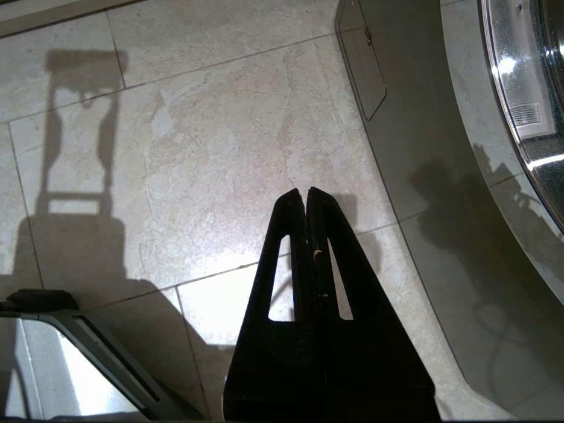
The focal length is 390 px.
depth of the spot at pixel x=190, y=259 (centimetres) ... 59
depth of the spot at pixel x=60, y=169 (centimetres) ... 60
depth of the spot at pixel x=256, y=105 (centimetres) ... 62
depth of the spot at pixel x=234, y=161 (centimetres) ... 61
